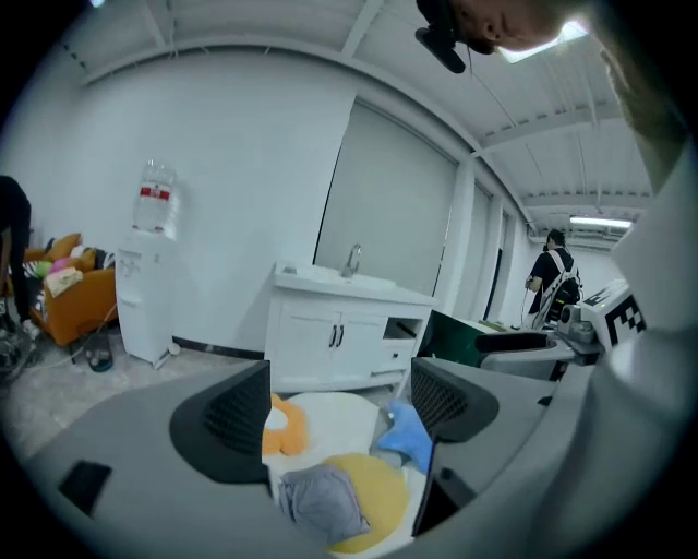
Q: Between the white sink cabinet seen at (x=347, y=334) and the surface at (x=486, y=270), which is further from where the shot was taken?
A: The farther one is the surface at (x=486, y=270).
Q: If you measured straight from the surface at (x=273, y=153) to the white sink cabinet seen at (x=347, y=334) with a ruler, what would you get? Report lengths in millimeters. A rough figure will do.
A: 1295 millimetres
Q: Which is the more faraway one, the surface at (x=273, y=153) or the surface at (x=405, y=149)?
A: The surface at (x=405, y=149) sits farther back.
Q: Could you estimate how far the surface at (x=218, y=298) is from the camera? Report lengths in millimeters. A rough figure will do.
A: Estimated at 1000 millimetres.
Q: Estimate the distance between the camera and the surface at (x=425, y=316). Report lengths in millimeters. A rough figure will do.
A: Approximately 1015 millimetres.
